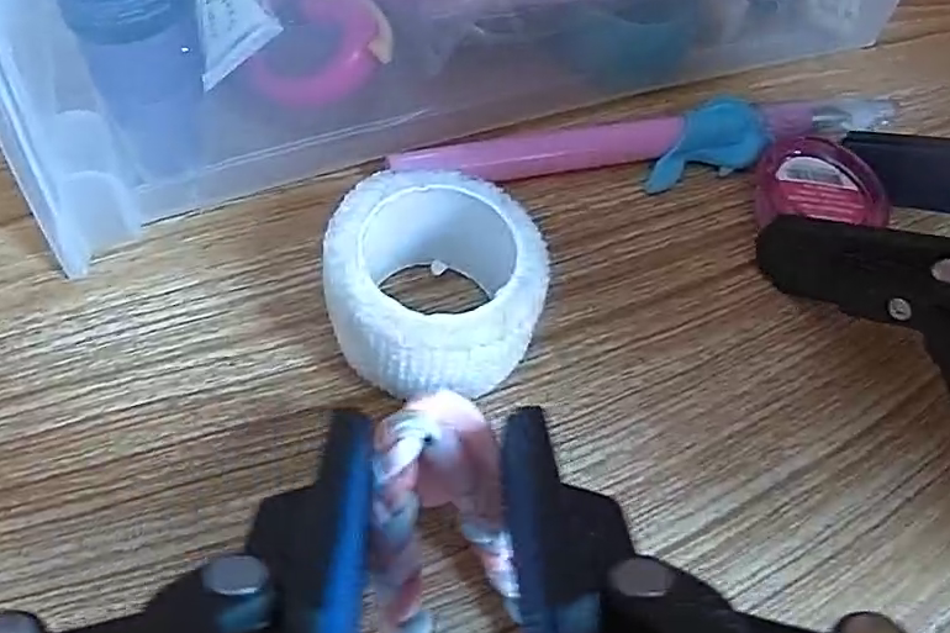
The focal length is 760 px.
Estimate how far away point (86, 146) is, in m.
0.125
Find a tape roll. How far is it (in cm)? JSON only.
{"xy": [396, 221], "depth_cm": 13.9}
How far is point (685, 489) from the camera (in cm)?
13.0
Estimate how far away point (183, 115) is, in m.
0.132
